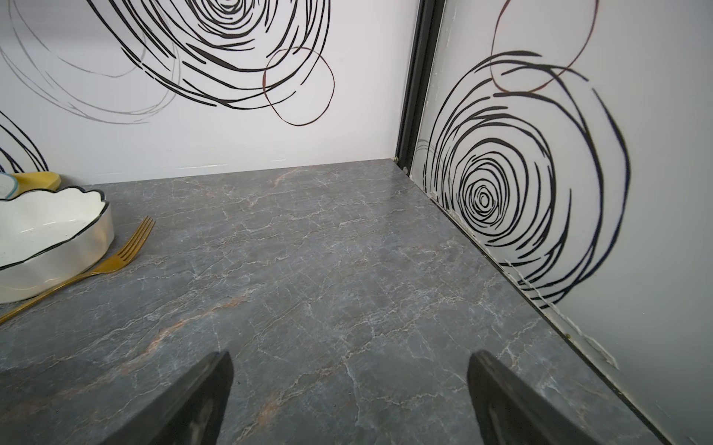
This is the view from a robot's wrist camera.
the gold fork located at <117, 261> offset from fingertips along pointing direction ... 15.7 cm
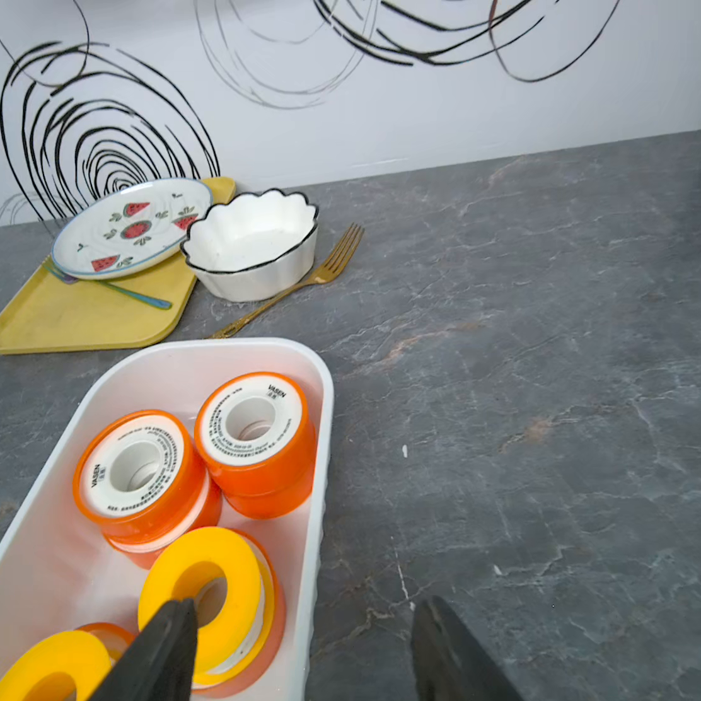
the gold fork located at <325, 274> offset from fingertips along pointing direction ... 35.4 cm
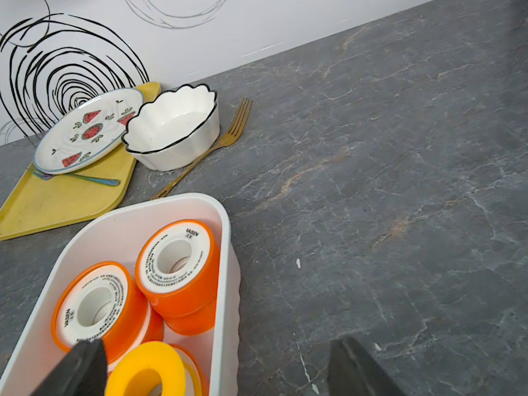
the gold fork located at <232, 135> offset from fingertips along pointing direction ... 36.7 cm
